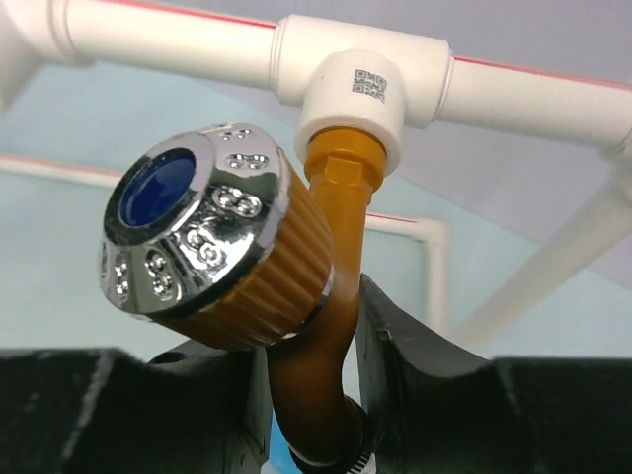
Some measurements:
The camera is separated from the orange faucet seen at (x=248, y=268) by 7.3 centimetres.
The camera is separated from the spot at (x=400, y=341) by 8.7 centimetres.
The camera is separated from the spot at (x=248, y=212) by 7.5 centimetres.
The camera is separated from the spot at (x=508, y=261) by 56.6 centimetres.
